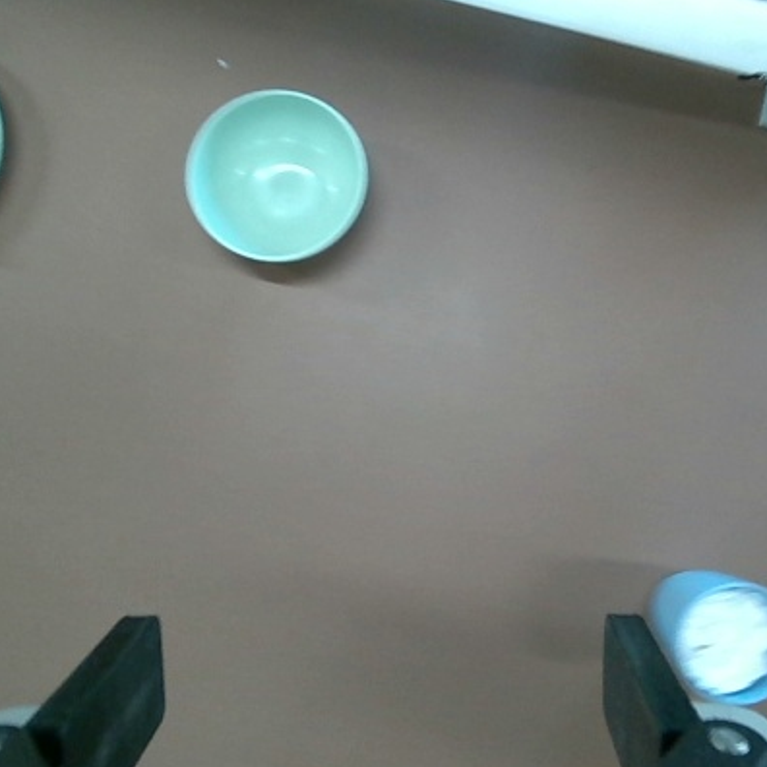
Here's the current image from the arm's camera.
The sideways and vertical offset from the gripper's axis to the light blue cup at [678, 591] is 19 cm right and 15 cm down.
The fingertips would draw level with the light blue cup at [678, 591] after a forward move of 38 cm.
